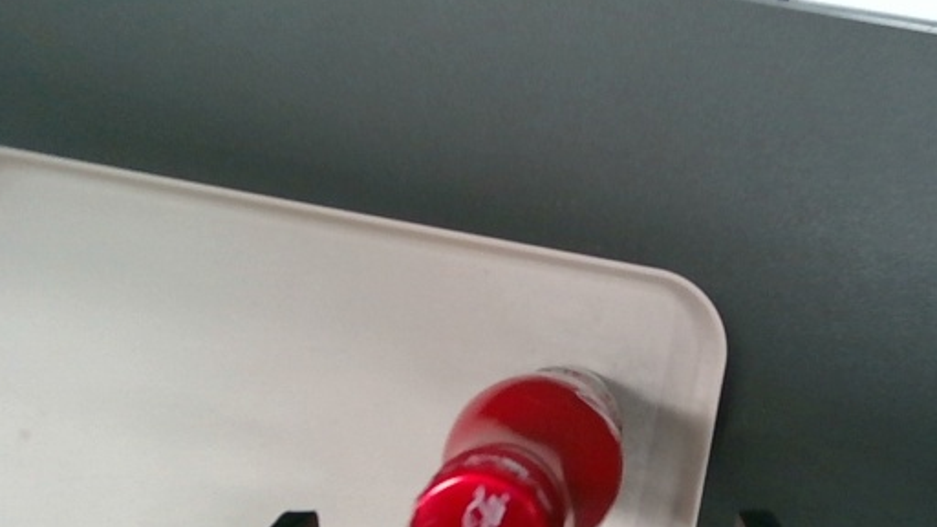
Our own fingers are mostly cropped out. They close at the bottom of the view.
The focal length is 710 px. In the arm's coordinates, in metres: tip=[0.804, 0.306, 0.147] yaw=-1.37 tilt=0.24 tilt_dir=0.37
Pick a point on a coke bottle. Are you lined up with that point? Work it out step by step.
Coke bottle: at (520, 483)
Spot straight below the gripper: (521, 524)
Offset right in the image ≈ 0.004 m
Offset up in the image ≈ 0.013 m
Image right, in the arm's axes = (cos(yaw), sin(yaw)) = (cos(-1.37), sin(-1.37)) = (0.199, -0.980)
Image up, in the arm's axes = (-sin(yaw), cos(yaw)) = (0.980, 0.199)
Move = offset right · image right + offset up · image up = 0.004 · (0.199, -0.980) + 0.013 · (0.980, 0.199) = (0.014, -0.001) m
Goal = tip + move = (0.804, 0.306) + (0.014, -0.001) = (0.818, 0.305) m
Length of the move = √(0.014² + (-0.001)²) = 0.014 m
Lined up (within 0.02 m)? 0.014 < 0.02, so yes
